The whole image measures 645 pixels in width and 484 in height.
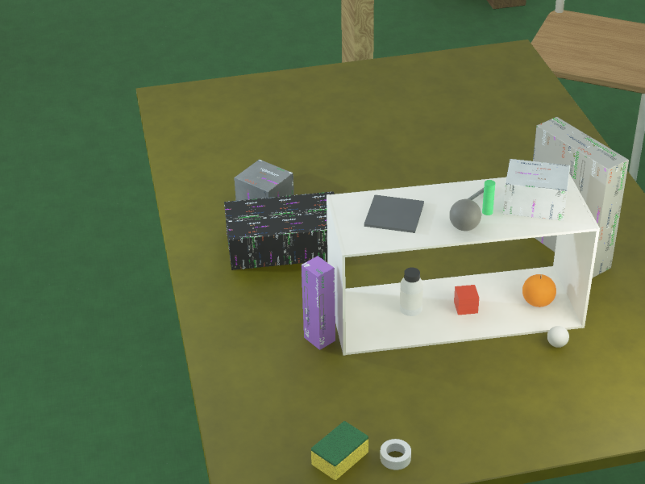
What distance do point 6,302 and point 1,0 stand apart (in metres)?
2.12

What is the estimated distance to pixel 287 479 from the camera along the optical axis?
1.97 m

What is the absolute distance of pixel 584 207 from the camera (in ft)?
7.09

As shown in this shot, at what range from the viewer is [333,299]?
2.17 metres

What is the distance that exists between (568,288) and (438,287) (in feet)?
0.82

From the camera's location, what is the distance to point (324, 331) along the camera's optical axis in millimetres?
2201

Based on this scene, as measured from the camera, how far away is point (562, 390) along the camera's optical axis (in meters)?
2.12

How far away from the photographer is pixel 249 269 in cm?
241.3

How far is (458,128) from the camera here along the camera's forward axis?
111.10 inches

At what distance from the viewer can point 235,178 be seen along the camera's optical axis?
2554 millimetres

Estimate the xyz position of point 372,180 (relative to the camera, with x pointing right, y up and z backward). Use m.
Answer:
(0.112, 0.138, -2.658)

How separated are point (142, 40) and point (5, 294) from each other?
1645 mm

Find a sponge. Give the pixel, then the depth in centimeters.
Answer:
[339,450], 196.7 centimeters

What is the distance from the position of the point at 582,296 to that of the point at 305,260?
55.9cm

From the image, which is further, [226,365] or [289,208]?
[289,208]

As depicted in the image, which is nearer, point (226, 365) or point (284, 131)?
point (226, 365)

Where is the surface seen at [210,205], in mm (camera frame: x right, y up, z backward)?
(-245, 80, -2594)
